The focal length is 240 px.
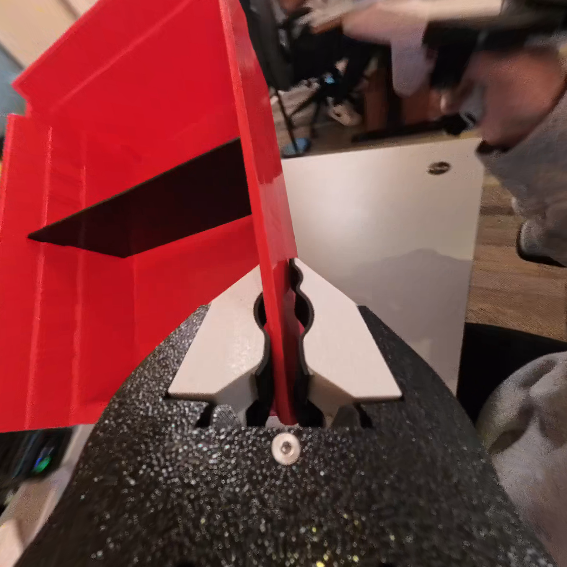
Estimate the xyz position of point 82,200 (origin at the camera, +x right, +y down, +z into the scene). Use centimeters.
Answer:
(-19.2, -7.9, 22.7)

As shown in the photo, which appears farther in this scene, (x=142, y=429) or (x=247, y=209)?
(x=247, y=209)

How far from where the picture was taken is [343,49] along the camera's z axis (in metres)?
1.453

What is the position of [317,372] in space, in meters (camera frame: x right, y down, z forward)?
(0.010, 0.026, 0.069)

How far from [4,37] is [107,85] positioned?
13.830 feet

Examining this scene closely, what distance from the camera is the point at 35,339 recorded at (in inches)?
6.98

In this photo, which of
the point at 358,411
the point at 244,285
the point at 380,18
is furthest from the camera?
the point at 380,18

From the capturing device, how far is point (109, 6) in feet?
0.554

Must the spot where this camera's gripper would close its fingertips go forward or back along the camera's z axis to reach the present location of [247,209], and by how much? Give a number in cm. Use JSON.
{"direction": "forward", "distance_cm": 4.4}

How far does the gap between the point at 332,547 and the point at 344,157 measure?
608 mm

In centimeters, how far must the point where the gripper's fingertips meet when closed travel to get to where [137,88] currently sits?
21.8

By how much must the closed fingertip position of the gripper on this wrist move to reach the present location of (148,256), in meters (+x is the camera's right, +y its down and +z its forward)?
(-0.141, -0.013, 0.095)

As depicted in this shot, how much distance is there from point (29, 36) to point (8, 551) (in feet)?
14.631

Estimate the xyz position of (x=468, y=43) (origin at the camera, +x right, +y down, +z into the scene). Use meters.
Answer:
(0.124, -0.161, 0.160)

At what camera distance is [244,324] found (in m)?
0.086

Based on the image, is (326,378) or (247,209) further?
(247,209)

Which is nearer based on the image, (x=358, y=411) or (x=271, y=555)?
(x=271, y=555)

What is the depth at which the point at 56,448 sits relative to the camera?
399 mm

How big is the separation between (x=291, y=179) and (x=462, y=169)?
0.333m

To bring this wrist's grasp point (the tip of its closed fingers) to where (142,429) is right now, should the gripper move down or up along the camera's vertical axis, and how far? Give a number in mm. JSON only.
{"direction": "down", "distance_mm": 50}

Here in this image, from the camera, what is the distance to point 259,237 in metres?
0.100

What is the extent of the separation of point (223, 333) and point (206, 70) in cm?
24.3

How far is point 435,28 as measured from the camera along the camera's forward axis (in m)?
0.159

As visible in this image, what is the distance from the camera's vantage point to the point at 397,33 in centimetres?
17.3

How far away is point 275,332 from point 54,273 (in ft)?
0.703

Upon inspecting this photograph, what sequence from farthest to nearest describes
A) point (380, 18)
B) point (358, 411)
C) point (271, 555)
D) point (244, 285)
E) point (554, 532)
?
1. point (554, 532)
2. point (380, 18)
3. point (244, 285)
4. point (358, 411)
5. point (271, 555)

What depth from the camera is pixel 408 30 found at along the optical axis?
168mm
